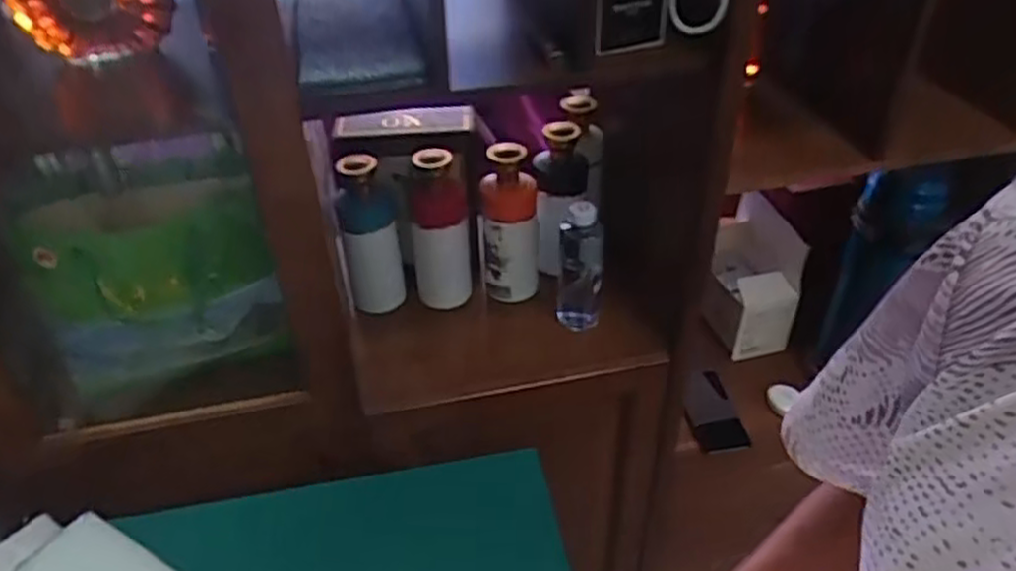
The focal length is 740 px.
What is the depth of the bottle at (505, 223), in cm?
101.6
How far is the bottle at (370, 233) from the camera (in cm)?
100.9
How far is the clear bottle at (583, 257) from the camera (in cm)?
98.9
